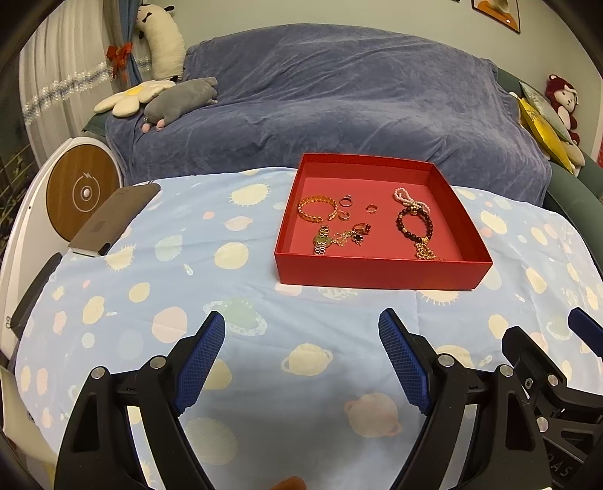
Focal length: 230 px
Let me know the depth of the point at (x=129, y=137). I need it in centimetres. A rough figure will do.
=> 80 centimetres.
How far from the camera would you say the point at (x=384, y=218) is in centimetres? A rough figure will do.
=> 32 centimetres.
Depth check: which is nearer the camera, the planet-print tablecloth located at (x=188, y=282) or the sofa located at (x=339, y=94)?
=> The planet-print tablecloth.
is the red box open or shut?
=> the red box is open, with no lid on it.
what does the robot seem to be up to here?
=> it looks like it's getting ready to pick up or sort jewelry.
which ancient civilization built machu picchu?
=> the inca built machu picchu in the 15th century.
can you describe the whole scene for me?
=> a table with a light blue planet-patterned cloth holds a red box with bracelets, rings and other jewelry in it. behind it is a sofa draped with a grey-blue cover, with plush toys and cushions at the ends. black gripper jaws with ridged blue pads reach in from the bottom and right.
